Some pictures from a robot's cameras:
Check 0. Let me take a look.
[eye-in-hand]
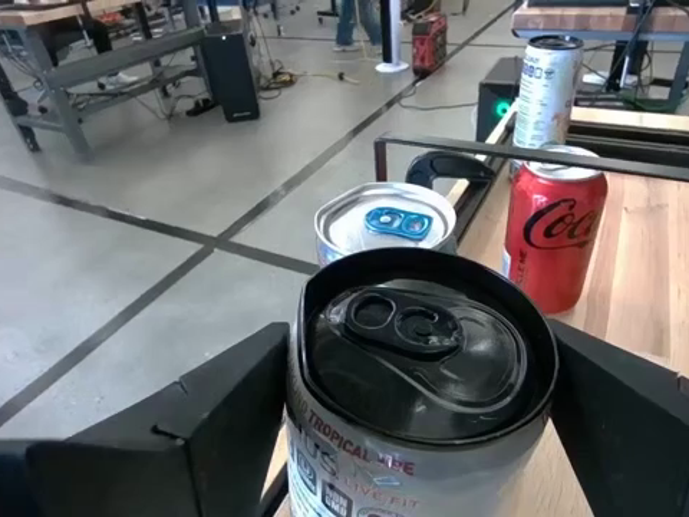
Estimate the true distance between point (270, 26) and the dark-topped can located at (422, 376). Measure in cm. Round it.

around 593 centimeters

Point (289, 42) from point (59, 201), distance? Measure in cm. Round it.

around 333 centimeters

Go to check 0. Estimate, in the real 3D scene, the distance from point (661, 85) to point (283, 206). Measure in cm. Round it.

around 228 centimeters

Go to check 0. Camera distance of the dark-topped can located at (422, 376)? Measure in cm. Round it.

around 9 centimeters

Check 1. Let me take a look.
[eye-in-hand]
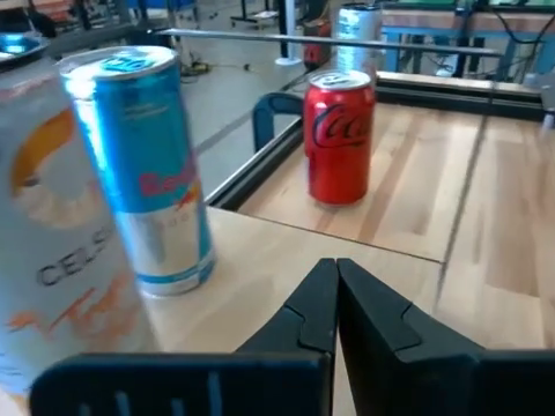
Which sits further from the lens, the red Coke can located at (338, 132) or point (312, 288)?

the red Coke can located at (338, 132)

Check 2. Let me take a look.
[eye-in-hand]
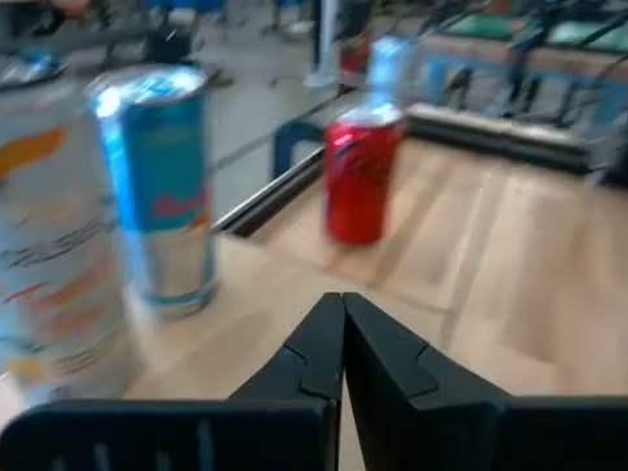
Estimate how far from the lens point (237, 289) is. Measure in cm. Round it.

around 28 centimeters

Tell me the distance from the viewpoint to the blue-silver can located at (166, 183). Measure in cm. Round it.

around 21 centimeters

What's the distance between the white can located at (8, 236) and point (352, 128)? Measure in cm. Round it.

around 27 centimeters

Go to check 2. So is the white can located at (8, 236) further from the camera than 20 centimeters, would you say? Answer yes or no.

no

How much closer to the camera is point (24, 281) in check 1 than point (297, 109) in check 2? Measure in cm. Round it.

341 centimeters

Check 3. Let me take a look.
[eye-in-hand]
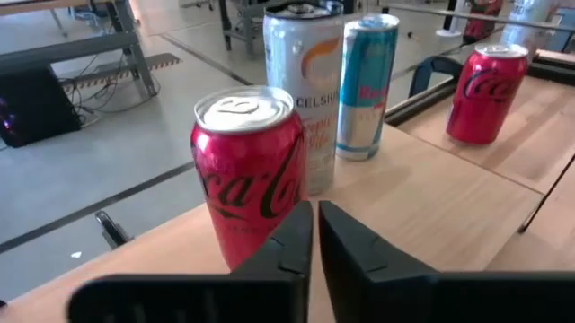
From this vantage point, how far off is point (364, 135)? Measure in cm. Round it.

around 29 centimeters

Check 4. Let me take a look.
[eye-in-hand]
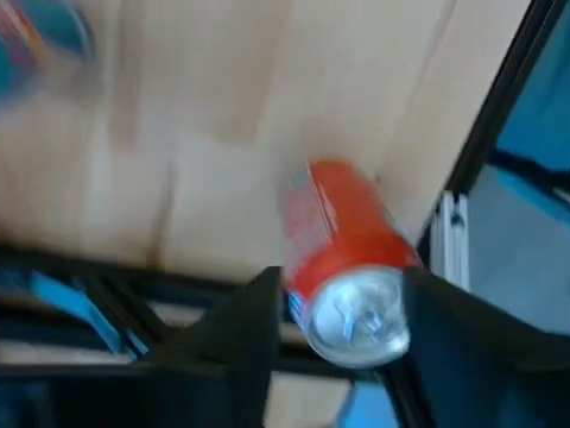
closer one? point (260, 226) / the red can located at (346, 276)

the red can located at (346, 276)

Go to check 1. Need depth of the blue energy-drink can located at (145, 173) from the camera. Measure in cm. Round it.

around 19 centimeters

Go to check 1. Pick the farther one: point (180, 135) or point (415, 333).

point (180, 135)

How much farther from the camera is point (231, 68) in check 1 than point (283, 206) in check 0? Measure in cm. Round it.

171 centimeters

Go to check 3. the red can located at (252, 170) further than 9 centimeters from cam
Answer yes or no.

yes

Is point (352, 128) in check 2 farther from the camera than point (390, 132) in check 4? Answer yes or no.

yes

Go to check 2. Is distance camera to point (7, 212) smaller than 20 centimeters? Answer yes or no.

yes

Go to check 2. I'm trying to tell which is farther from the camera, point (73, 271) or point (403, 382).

point (73, 271)

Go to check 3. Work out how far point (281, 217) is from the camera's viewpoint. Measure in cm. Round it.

around 16 centimeters

